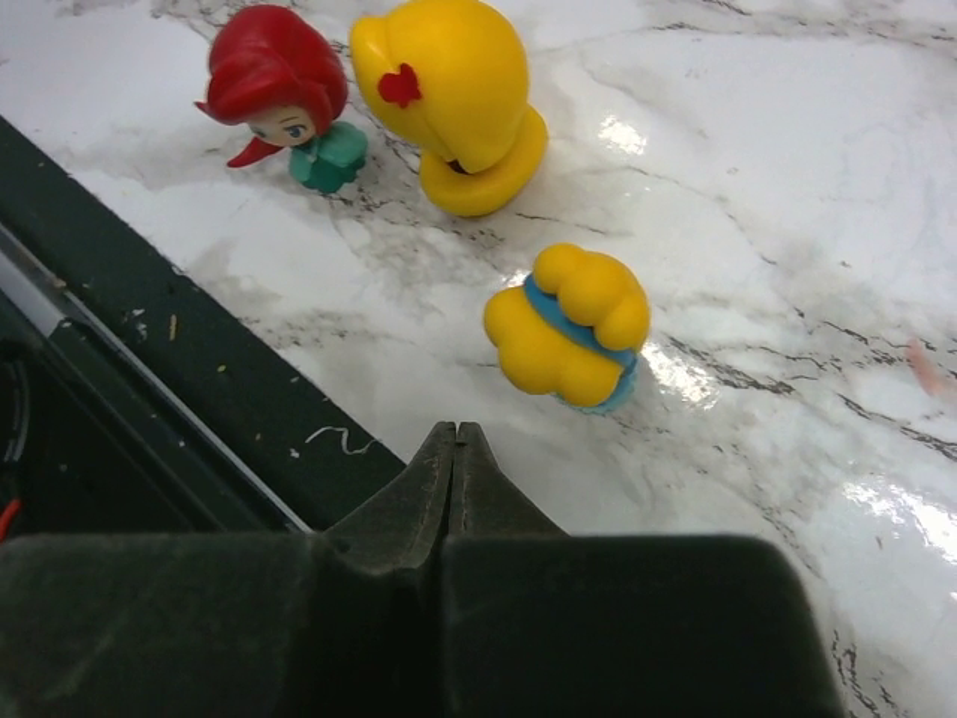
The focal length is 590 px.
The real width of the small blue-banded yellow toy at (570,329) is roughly three centimetres.
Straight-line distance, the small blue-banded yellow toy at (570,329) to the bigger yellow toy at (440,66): six centimetres.
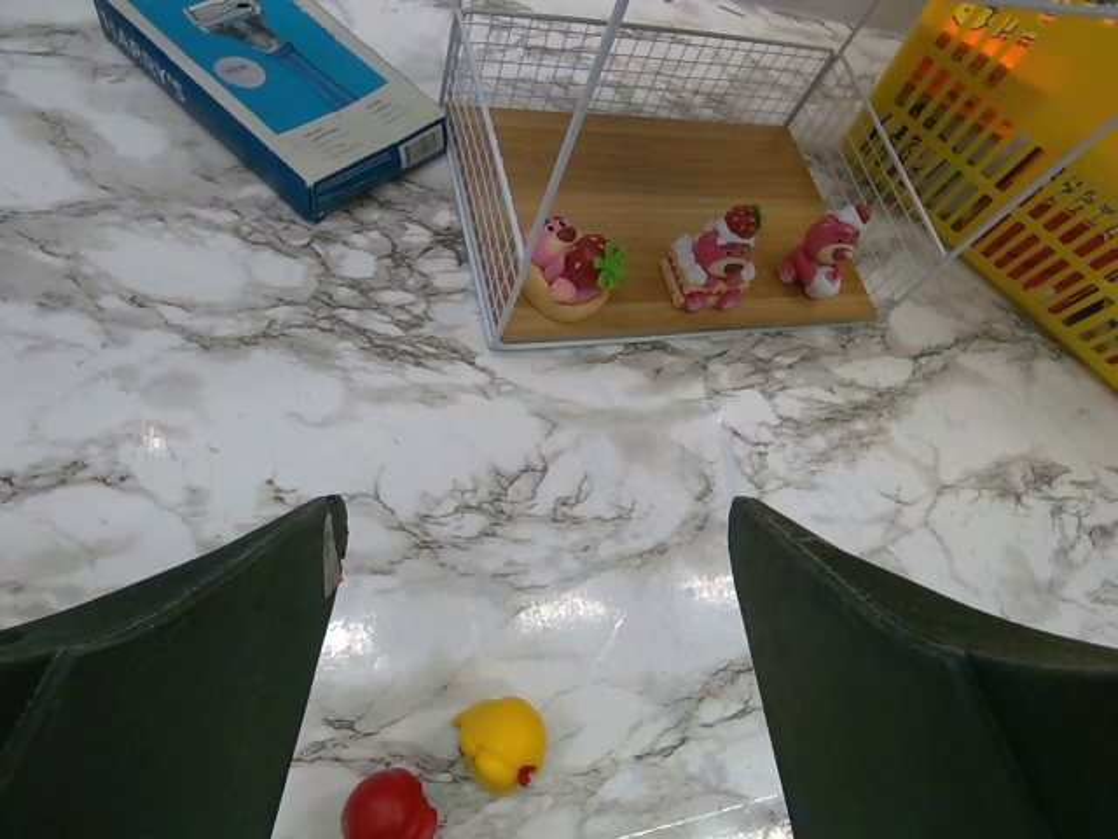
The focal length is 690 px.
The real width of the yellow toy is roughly three centimetres.
